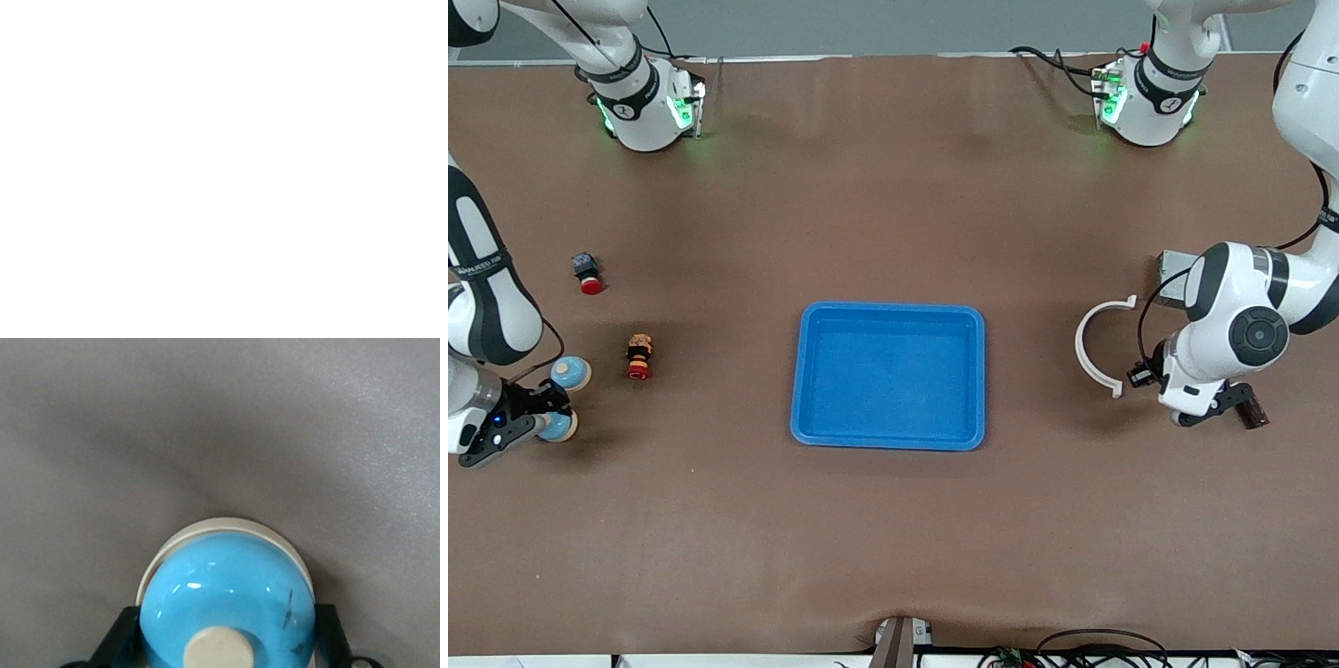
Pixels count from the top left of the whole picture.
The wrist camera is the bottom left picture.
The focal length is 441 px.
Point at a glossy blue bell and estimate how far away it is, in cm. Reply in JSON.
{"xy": [228, 629], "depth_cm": 12.0}
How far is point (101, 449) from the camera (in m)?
0.167
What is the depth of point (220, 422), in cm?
16.2
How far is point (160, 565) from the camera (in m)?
0.142
